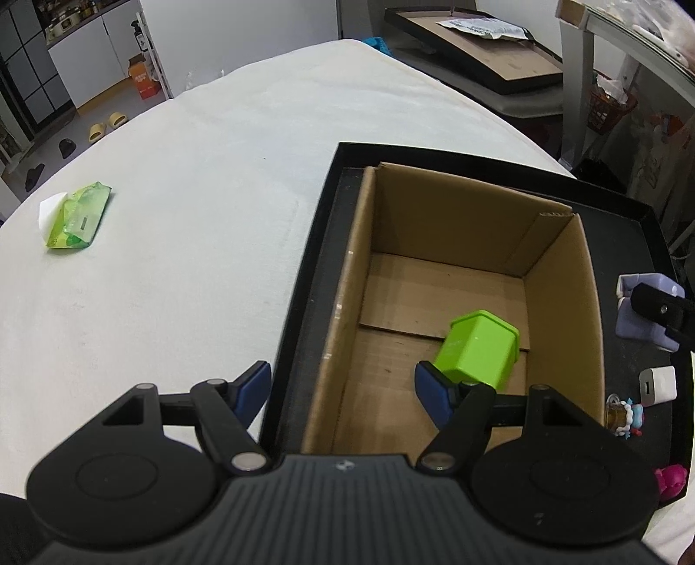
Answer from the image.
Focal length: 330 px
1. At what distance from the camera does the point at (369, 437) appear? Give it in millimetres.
195
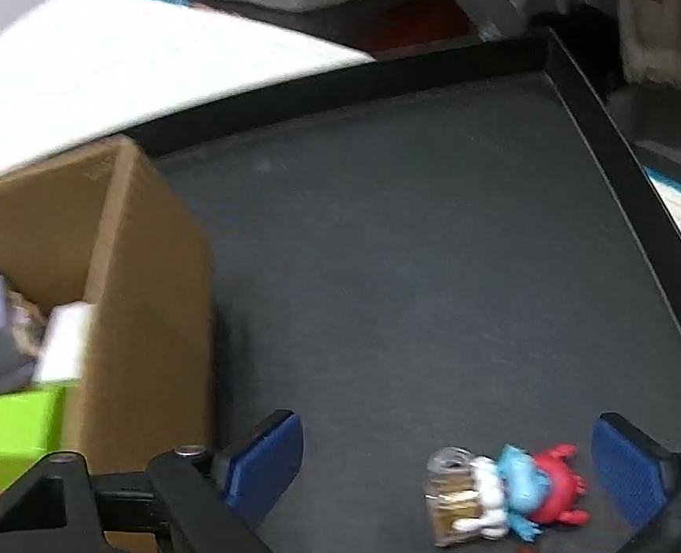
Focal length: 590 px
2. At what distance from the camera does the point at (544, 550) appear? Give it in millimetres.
184
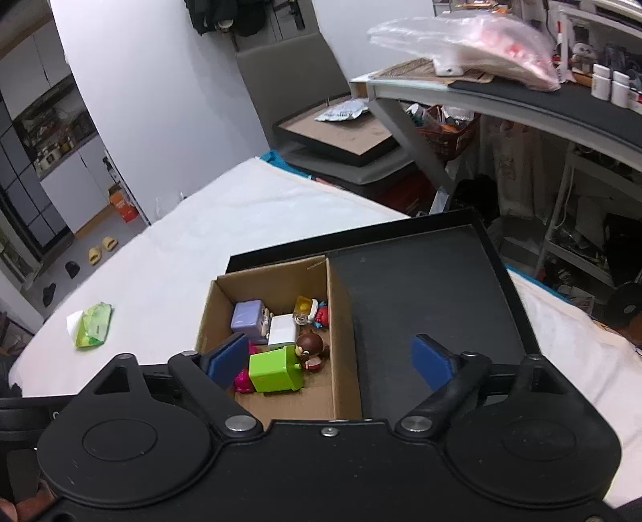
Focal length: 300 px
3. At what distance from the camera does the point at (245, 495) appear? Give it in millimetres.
37
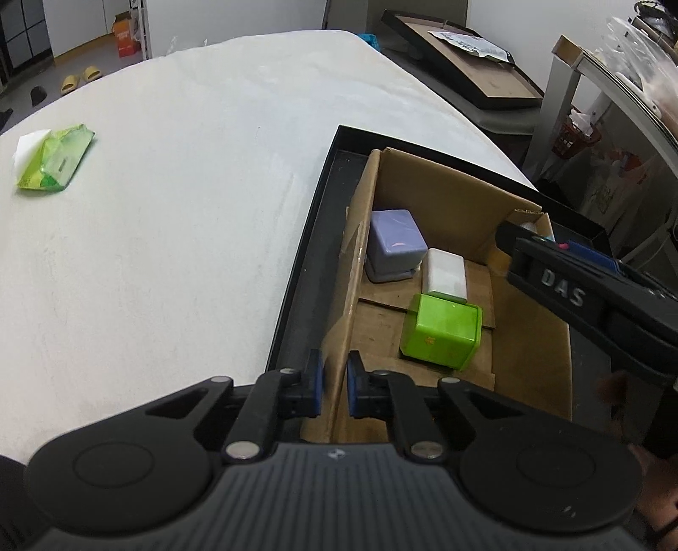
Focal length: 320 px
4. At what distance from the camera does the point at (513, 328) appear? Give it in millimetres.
216
